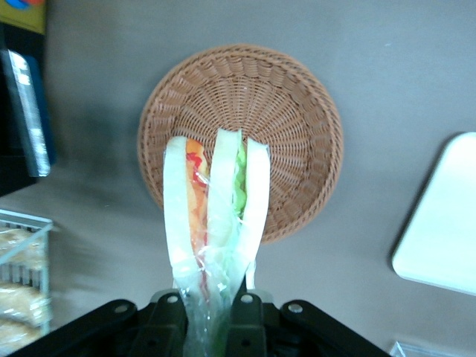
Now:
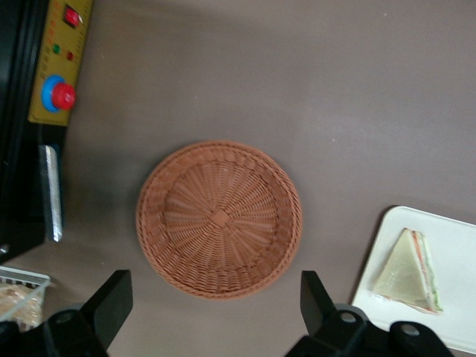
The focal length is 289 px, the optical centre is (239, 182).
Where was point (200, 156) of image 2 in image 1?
[213, 69]
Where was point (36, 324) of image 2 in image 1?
[41, 270]
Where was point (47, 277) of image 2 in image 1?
[49, 221]
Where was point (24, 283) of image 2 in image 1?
[24, 227]
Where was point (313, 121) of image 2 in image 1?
[362, 17]
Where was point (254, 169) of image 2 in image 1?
[282, 85]
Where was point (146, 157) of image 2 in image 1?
[146, 74]
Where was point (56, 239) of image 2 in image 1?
[43, 173]
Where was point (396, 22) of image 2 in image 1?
out of view
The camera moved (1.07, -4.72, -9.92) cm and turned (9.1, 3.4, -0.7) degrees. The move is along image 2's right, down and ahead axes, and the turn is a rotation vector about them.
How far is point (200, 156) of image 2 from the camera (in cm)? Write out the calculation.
In image 1: (213, 69)
Lens distortion: small
With the camera's turn undone = (213, 69) rotated by (-9.1, -3.4, 0.7) degrees = (198, 118)
Shift in y = 118 - 156 = -38 px
Pixels from centre = 118 - 182 = -64 px
Depth = (focal length * move down - pixels from centre * move ahead) / shift = (289 * (-4.72) - (-64) * (-9.92)) / (-38) = (-1364.08 - 634.88) / (-38) = -1998.96 / (-38) = 52.6 cm
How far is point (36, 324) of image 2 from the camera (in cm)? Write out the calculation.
In image 1: (41, 270)
Lens distortion: small
With the camera's turn undone = (41, 270) rotated by (-9.1, -3.4, 0.7) degrees = (-1, 326)
Shift in x = -1 - 36 = -37 px
Pixels from centre = -1 - 239 = -240 px
Depth = (focal length * move right - pixels from centre * move ahead) / shift = (289 * 1.07 - (-240) * (-9.92)) / (-37) = (309.23 - 2380.8) / (-37) = -2071.57 / (-37) = 56.0 cm
